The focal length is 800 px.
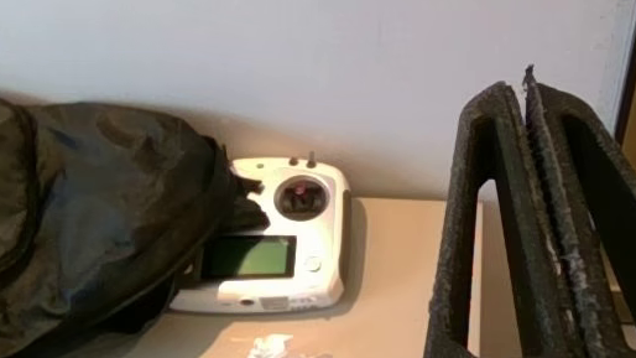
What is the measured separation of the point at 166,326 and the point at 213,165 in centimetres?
15.4

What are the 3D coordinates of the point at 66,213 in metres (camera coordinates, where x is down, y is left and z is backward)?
(0.030, 0.219, -0.746)

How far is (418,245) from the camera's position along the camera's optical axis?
2.584 ft

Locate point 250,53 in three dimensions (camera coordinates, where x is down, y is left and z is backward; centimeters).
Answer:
(-11.4, 5.7, -73.8)

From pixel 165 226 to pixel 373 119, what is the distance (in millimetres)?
220

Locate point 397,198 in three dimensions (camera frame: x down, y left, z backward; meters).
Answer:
(0.021, -0.087, -0.832)

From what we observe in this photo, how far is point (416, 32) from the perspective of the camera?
2.259 feet

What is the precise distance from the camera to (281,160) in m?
0.83

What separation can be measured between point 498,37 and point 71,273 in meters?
0.42

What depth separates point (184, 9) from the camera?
71.3cm

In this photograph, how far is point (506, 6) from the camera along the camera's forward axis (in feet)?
2.14

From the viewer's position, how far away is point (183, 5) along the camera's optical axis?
71.1 centimetres

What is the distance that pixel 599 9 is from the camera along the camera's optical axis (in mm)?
639

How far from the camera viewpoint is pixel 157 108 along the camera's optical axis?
0.82m

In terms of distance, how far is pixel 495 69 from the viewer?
0.71 meters

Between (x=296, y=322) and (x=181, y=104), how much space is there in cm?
24.1
